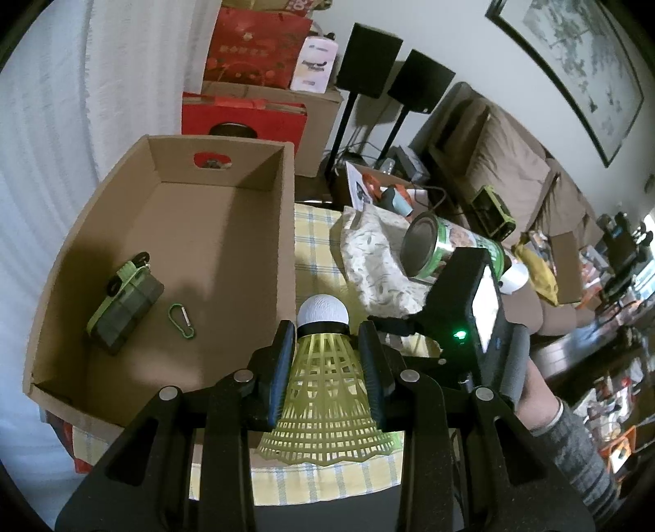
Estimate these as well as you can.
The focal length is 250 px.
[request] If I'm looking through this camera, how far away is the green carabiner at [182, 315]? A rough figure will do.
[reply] 24 centimetres
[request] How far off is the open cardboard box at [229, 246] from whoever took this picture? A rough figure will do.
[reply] 31 centimetres
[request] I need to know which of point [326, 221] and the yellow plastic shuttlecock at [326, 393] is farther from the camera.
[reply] point [326, 221]
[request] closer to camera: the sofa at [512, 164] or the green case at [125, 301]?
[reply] the green case
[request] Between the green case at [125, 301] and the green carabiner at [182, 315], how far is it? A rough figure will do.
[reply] 7 centimetres
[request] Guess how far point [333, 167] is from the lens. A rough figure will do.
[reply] 94 centimetres
